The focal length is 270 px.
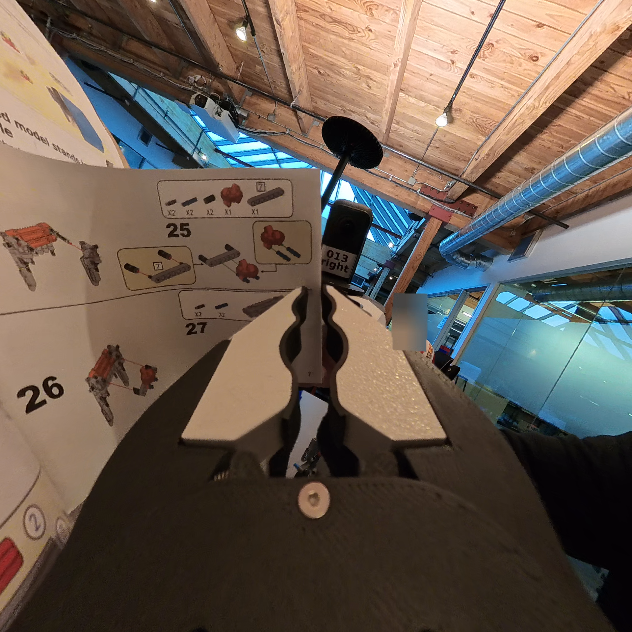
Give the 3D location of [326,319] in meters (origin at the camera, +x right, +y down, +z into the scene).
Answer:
(0.005, 0.002, 0.127)

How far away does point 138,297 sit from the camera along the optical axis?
13.5 cm

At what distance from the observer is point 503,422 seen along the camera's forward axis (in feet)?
9.604

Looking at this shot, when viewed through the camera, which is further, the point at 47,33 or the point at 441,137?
the point at 47,33

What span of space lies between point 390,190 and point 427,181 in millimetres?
564

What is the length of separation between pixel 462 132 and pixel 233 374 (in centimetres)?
413.8

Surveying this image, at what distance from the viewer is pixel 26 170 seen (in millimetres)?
108

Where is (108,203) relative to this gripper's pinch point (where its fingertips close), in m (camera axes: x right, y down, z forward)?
(-0.097, -0.037, -0.028)

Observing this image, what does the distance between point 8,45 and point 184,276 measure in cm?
13.9

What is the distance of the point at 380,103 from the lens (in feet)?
10.798

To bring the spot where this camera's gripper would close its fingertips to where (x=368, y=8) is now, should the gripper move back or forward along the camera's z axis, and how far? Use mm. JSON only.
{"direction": "forward", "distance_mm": 2195}

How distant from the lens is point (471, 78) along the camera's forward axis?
2506mm

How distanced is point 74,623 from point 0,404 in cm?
6.3

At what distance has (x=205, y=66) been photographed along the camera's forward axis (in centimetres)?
369.0

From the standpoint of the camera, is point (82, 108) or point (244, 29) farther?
point (244, 29)

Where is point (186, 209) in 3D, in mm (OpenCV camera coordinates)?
(-64, -53, 131)

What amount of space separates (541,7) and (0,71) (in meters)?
3.173

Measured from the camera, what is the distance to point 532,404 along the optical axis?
2.465 metres

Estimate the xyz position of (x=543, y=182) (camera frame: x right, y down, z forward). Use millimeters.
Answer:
(1853, -1084, 2158)

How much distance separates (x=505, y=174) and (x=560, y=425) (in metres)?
2.992

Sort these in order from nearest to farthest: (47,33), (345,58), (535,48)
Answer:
(535,48)
(345,58)
(47,33)

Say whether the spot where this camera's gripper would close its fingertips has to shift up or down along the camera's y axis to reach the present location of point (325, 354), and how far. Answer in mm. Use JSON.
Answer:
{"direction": "down", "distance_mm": 39}

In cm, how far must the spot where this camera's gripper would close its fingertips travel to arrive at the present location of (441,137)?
421.1

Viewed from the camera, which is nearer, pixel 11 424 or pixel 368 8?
pixel 11 424

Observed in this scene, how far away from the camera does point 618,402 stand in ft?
5.895

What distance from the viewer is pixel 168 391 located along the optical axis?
0.249 feet

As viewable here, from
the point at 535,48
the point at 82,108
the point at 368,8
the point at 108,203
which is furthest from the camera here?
the point at 368,8
